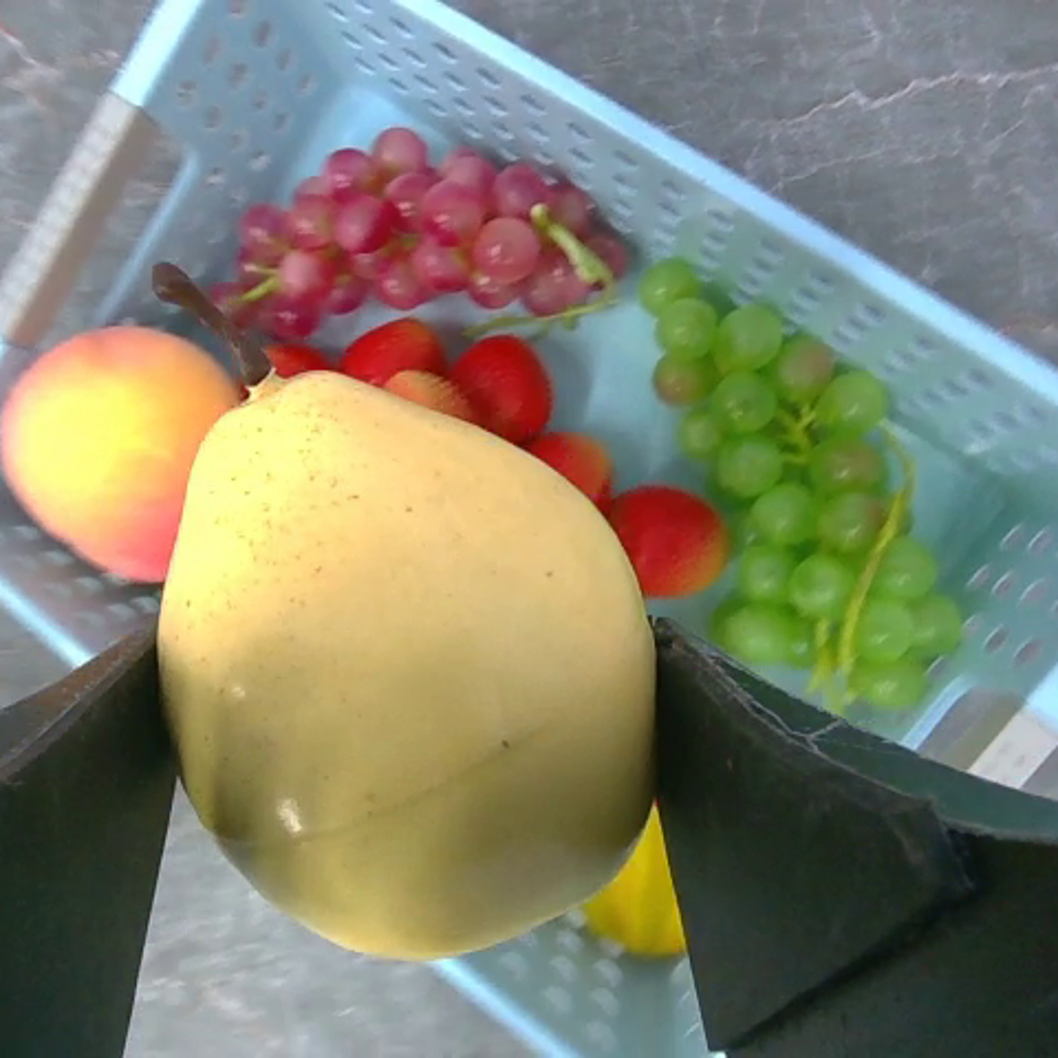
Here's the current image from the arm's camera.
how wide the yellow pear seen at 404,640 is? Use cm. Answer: 6.8 centimetres.
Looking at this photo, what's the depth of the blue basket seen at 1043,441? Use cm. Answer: 21.5 centimetres.
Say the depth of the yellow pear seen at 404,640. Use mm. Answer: 103 millimetres.
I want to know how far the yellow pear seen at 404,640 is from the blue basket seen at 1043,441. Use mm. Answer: 198 millimetres.
